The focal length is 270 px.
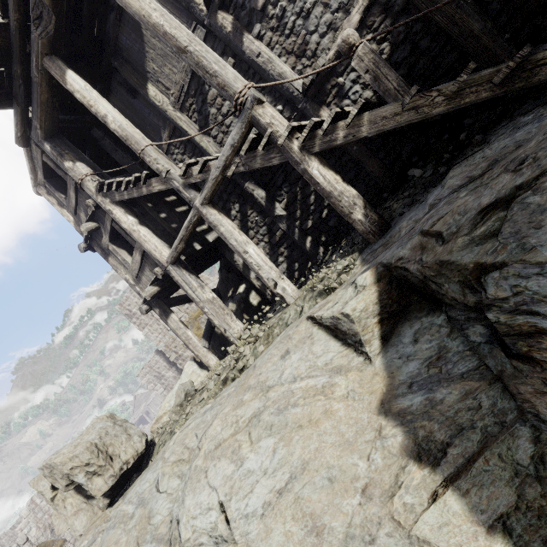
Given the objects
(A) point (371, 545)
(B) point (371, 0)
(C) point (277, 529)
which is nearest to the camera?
(A) point (371, 545)

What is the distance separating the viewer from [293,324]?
530 centimetres

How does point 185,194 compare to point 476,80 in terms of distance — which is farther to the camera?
point 185,194

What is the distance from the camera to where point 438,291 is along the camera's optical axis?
9.70ft

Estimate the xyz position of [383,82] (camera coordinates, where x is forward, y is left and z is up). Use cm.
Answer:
(364, -146, 255)

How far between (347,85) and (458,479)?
21.4 ft

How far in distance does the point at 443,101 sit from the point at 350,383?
3679mm

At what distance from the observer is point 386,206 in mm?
5484

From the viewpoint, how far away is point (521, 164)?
2.36 meters

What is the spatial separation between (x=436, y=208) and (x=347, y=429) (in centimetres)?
279

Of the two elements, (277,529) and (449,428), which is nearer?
(449,428)

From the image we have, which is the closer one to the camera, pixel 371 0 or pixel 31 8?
pixel 371 0

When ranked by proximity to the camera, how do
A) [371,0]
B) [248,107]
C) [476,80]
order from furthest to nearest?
[371,0]
[248,107]
[476,80]

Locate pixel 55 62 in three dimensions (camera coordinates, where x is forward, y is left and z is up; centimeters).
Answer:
(608, 483, 468)

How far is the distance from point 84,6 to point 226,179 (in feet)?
17.4

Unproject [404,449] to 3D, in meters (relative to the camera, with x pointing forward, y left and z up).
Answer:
(2.46, -1.18, -1.58)

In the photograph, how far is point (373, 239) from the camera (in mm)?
4570

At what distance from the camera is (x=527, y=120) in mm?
2992

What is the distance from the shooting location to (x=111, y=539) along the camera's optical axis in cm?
479

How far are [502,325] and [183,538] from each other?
14.1ft

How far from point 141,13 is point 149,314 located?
20.3m

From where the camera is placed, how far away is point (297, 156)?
4.54 metres

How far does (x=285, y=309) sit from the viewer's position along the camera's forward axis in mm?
6035
